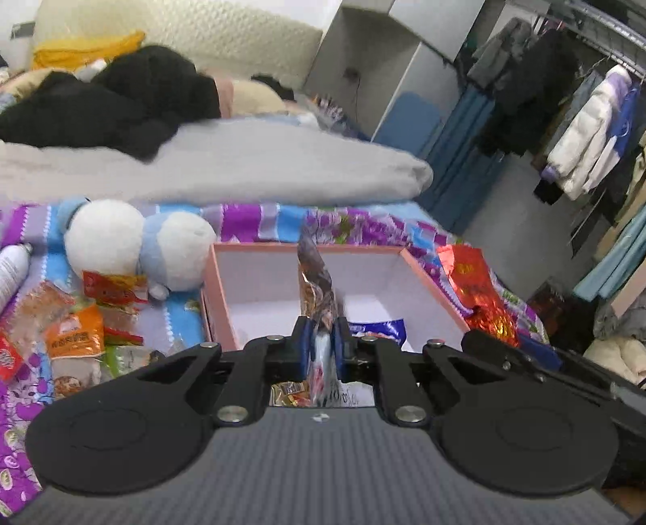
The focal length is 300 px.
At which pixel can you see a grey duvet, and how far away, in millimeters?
(201, 161), 617 millimeters

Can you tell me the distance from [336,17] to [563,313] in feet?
7.786

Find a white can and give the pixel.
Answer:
(10, 270)

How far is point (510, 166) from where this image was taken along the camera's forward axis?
1.980 metres

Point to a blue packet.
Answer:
[379, 329]

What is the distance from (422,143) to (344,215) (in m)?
1.316

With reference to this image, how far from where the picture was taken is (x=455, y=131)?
222.1 centimetres

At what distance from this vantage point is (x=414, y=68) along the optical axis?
1664 millimetres

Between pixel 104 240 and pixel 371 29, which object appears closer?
pixel 104 240

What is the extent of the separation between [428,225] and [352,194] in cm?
30.4

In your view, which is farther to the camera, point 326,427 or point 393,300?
point 393,300

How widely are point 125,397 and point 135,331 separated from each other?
34.1 cm

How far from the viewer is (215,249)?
1.177 ft

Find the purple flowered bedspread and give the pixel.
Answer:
[24,404]

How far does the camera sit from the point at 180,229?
36.9 cm

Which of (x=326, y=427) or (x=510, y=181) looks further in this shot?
(x=510, y=181)

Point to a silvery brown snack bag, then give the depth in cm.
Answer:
(317, 282), 15.7 cm

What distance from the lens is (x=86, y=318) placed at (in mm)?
277

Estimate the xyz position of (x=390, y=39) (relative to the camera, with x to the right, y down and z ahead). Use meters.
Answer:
(0.470, -1.506, 1.691)

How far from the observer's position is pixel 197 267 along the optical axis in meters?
0.378

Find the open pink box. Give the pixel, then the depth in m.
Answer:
[427,282], 0.484 m

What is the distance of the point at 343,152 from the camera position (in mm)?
953

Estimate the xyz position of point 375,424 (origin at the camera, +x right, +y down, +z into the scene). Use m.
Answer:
(0.011, 0.036, 0.057)
